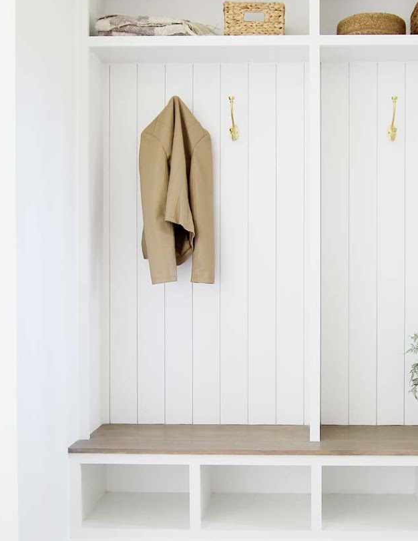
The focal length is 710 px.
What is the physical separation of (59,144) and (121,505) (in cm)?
142

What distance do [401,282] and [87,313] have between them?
1257 mm

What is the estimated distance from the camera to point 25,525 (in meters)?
2.21

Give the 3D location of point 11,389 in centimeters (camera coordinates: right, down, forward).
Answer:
(-57, 35, 216)

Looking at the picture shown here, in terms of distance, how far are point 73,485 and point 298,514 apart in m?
0.84

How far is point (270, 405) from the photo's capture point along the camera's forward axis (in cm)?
293

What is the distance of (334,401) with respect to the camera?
9.56ft

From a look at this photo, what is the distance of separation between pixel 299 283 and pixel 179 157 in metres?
0.71

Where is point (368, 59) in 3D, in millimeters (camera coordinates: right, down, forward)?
(645, -855, 2793)

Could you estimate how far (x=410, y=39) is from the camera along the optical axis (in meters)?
2.55

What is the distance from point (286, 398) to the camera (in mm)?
2924

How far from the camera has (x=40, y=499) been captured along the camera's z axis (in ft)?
7.67

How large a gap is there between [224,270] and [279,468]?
2.80 ft

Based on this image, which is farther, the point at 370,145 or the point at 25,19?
the point at 370,145

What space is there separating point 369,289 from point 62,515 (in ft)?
4.71

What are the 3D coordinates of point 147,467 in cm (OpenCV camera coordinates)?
(-25, 82, 303)

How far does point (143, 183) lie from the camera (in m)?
2.77

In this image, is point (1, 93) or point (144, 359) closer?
point (1, 93)

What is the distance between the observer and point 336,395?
291cm

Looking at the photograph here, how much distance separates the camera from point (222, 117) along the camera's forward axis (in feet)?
9.55
